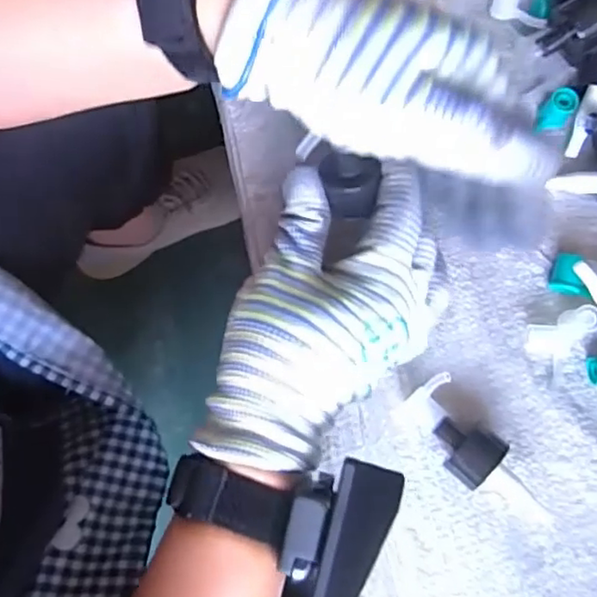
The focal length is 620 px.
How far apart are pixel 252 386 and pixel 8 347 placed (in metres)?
0.18

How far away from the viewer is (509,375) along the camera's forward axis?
345mm

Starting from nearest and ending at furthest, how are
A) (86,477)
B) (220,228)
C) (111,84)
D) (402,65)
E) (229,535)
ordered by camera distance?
1. (402,65)
2. (229,535)
3. (111,84)
4. (86,477)
5. (220,228)

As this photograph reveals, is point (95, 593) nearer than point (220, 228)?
Yes

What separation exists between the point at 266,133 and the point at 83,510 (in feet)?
0.84

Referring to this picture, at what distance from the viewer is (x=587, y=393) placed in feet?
1.13

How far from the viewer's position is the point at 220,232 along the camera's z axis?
77.7 cm

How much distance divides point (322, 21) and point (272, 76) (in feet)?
0.10

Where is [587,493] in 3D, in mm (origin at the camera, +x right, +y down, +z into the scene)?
(156, 105, 336)

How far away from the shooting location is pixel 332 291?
28.0 centimetres

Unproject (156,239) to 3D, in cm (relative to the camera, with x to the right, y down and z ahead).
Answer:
(-16.3, -6.7, 71.2)

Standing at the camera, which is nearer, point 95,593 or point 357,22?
point 357,22

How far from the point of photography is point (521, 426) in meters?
0.34

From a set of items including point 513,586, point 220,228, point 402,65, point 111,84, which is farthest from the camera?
point 220,228

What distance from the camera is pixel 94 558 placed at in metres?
0.37

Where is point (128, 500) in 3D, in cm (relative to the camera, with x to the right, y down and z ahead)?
(-10.8, 12.8, 39.6)

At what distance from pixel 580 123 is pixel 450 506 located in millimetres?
228

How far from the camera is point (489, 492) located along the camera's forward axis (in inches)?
13.23

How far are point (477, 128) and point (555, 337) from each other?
0.16 meters

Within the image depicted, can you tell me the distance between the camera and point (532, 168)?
22.9 cm

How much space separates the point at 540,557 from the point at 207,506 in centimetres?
18.8

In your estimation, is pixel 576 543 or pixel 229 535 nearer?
pixel 229 535

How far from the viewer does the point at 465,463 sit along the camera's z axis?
0.31m
